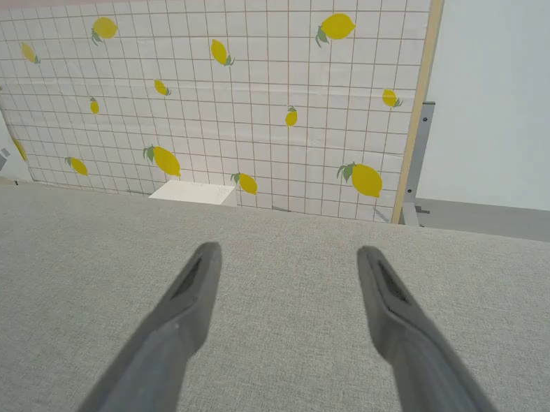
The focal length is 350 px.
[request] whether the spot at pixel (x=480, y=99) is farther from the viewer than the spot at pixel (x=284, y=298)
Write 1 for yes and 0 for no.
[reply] 1
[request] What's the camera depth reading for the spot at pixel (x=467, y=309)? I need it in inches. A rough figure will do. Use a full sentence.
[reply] Relative to the camera, the spot at pixel (x=467, y=309) sits at a depth of 12 inches.
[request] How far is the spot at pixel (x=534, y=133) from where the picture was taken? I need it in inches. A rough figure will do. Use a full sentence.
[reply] The scene depth at the spot at pixel (x=534, y=133) is 37 inches.
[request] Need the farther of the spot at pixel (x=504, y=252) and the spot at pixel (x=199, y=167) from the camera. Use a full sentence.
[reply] Ranking the spot at pixel (x=504, y=252) and the spot at pixel (x=199, y=167) by depth, the farther comes out as the spot at pixel (x=199, y=167).
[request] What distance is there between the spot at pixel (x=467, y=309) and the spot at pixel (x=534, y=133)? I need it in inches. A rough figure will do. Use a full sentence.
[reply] The 3D distance between the spot at pixel (x=467, y=309) and the spot at pixel (x=534, y=133) comes to 35 inches.
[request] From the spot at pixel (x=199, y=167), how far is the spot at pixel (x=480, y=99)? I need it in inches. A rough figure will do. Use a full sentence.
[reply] The distance of the spot at pixel (x=199, y=167) from the spot at pixel (x=480, y=99) is about 31 inches.
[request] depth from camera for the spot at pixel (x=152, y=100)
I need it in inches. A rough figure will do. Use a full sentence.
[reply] The range from the camera to the spot at pixel (x=152, y=100) is 38 inches.
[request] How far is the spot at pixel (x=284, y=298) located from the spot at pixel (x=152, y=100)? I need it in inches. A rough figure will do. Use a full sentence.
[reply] The actual distance between the spot at pixel (x=284, y=298) and the spot at pixel (x=152, y=100) is close to 32 inches.
